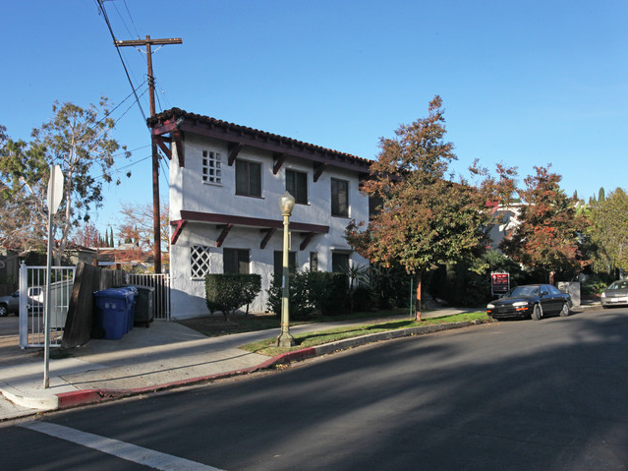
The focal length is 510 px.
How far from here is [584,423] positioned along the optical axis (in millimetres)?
5826

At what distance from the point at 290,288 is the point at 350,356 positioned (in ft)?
20.9

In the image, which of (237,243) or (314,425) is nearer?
(314,425)

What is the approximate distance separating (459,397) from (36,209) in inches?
969

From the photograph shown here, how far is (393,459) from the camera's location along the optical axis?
15.6ft

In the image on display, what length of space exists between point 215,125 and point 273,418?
1271 cm

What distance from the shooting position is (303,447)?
17.0 ft

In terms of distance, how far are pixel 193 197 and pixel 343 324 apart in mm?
6515

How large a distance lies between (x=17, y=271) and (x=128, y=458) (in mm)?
36704

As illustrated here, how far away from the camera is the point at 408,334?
1498cm

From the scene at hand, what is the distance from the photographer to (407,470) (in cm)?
446

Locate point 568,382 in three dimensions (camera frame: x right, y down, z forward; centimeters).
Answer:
(397, 228, 794)

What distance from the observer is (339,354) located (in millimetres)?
11749

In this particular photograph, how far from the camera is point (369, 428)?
5792 mm

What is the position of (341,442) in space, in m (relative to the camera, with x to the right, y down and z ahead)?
(0.29, 2.15, 5.29)

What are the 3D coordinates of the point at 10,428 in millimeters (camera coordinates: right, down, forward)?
(-3819, 2422, 6418)

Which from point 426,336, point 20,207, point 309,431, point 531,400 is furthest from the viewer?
point 20,207

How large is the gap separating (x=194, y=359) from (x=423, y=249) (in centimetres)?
826

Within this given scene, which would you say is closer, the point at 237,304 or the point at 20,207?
the point at 237,304

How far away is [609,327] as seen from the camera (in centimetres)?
1509

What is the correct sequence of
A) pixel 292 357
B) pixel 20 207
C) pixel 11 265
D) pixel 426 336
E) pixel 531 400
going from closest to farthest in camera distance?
pixel 531 400
pixel 292 357
pixel 426 336
pixel 20 207
pixel 11 265

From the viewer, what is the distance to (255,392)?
26.2ft
